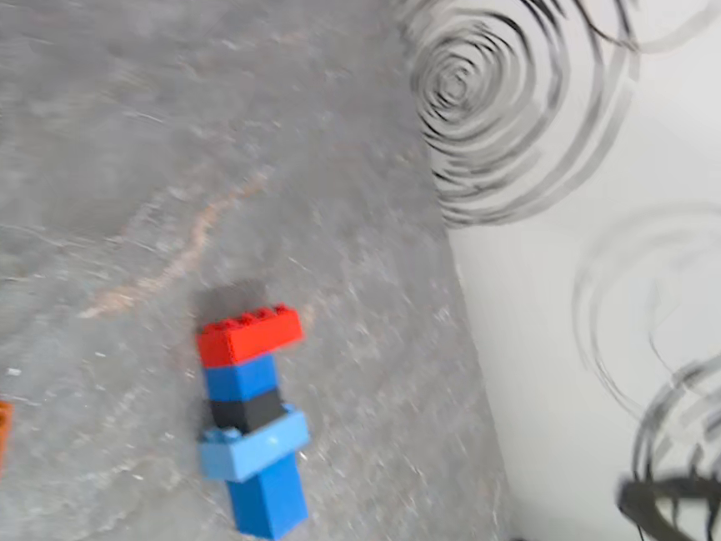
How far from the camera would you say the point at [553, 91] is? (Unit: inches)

Roughly 24.5 inches

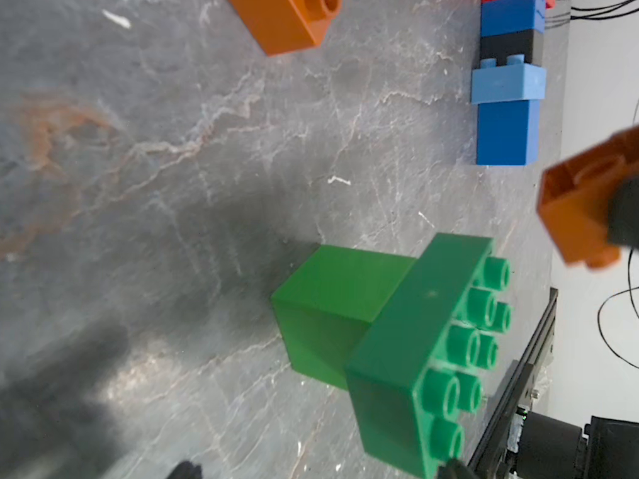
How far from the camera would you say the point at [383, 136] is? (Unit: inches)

Roughly 7.4 inches

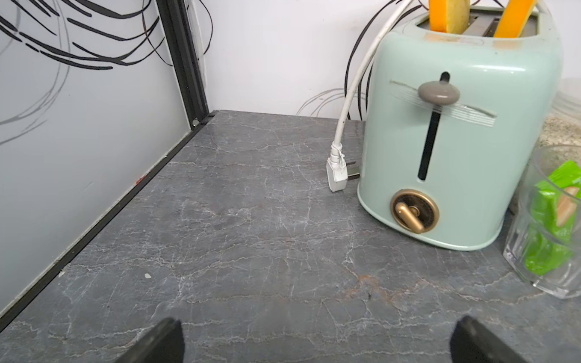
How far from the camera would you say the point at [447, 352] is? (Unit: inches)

Roughly 7.6 inches

